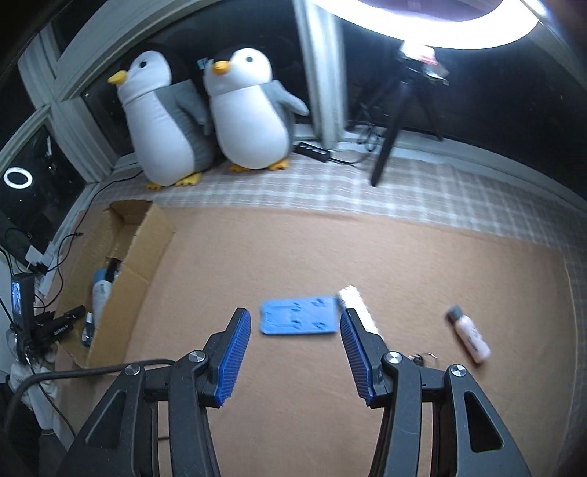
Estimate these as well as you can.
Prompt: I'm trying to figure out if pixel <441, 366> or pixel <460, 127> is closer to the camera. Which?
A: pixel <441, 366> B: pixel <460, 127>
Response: A

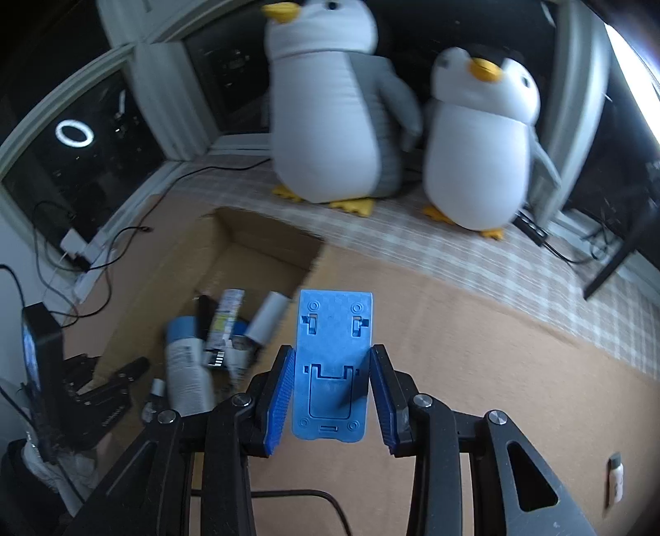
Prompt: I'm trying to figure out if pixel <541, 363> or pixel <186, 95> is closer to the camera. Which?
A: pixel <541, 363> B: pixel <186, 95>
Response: A

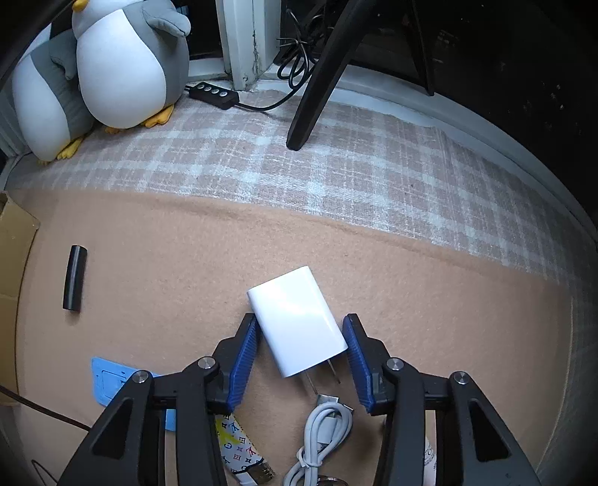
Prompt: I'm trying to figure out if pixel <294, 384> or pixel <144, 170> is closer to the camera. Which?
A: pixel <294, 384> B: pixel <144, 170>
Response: A

